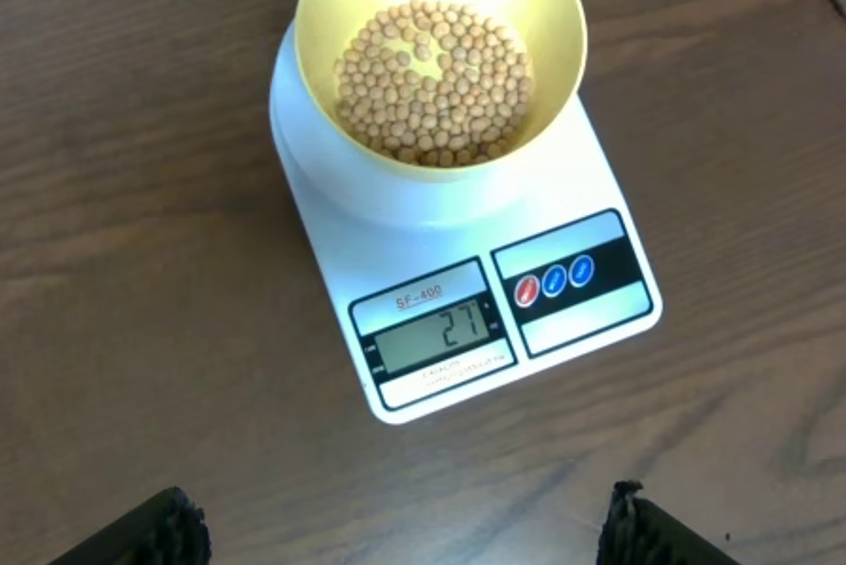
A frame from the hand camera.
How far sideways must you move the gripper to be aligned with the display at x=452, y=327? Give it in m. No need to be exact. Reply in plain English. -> The lateral offset of the display at x=452, y=327 from the gripper fingertips is 0.02 m right.
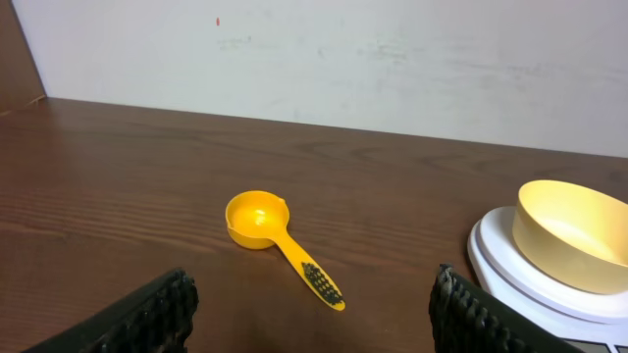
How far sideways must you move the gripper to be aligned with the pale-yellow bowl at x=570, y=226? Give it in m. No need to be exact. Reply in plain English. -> The lateral offset of the pale-yellow bowl at x=570, y=226 from the gripper fingertips is 0.26 m right.
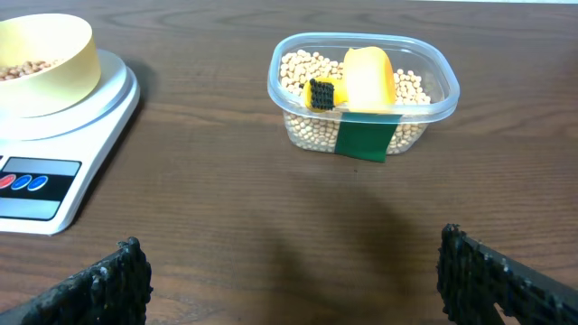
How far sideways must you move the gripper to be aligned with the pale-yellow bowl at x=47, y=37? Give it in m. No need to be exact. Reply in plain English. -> The lateral offset of the pale-yellow bowl at x=47, y=37 from the gripper fingertips is 0.25 m left.
